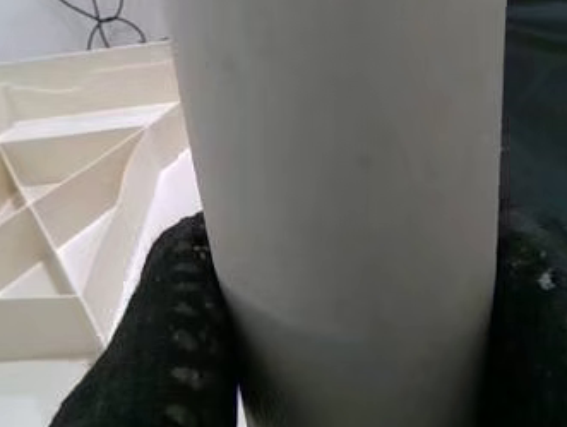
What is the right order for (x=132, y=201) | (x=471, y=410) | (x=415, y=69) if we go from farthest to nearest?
(x=132, y=201), (x=471, y=410), (x=415, y=69)

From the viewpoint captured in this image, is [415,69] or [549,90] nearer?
[415,69]

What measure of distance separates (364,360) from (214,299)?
0.057ft

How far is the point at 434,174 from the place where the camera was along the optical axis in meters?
0.061

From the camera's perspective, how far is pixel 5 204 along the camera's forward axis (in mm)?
452

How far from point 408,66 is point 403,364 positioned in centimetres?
3.0

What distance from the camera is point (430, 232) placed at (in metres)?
0.063

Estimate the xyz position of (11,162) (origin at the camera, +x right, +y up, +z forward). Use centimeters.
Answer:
(-18.5, 3.5, 47.1)

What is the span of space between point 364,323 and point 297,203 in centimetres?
1.4

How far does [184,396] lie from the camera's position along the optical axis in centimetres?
6.3

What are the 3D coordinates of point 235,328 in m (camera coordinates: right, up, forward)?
(-0.005, -0.013, 0.077)

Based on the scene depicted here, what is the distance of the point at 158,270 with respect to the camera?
78mm

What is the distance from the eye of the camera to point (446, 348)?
2.79 inches

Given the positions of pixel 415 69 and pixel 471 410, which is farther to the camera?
pixel 471 410

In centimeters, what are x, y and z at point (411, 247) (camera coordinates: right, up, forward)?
(1.2, -0.3, 6.3)

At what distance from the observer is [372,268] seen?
0.209 ft

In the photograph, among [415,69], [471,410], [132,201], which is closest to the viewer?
[415,69]

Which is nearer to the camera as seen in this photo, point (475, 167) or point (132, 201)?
point (475, 167)

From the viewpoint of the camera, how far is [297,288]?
0.219 feet

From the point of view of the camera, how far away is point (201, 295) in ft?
0.244
